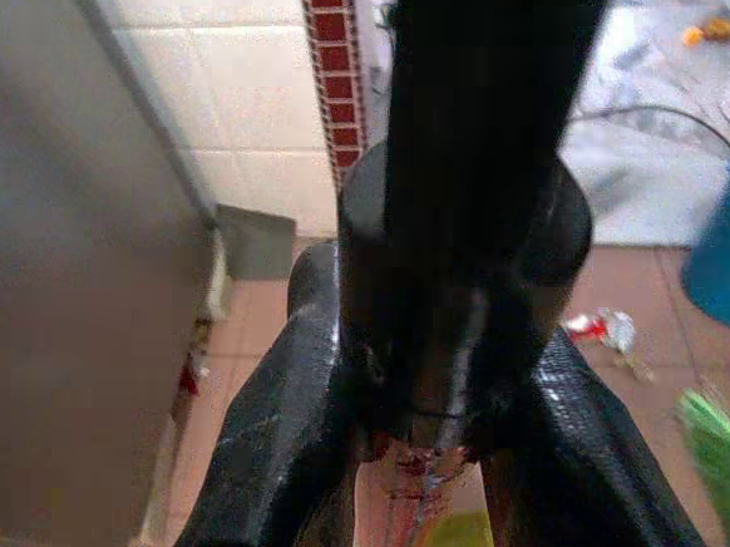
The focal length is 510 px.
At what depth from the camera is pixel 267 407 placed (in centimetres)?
6.2

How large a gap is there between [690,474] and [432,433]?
97.8 centimetres

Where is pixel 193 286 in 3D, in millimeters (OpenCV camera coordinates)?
(-321, 24, 968)

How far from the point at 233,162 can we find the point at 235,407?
0.98 meters

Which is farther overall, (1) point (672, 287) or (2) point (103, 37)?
(1) point (672, 287)

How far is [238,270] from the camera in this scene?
3.617 ft

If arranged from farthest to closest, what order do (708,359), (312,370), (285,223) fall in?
1. (285,223)
2. (708,359)
3. (312,370)

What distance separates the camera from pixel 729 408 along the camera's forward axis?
886mm

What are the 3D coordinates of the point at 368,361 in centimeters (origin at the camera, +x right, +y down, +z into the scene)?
(0.0, 1.1, 6.4)

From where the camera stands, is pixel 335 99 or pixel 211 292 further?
pixel 211 292

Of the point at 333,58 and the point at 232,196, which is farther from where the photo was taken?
the point at 232,196

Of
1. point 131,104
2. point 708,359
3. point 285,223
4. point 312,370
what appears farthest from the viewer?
point 285,223

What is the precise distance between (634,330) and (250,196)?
80.8cm

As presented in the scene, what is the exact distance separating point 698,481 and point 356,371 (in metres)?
0.99

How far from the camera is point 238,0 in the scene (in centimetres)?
71.2

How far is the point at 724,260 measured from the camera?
0.88m

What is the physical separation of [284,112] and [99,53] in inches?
11.27

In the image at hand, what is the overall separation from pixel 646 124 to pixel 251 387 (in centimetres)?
145.9

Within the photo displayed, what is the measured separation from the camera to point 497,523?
0.249ft

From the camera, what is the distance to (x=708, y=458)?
0.81m

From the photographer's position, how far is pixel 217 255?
1.06 m

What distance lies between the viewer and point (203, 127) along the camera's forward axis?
921 mm

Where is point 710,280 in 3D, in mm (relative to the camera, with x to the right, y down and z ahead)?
(637, 12, 927)
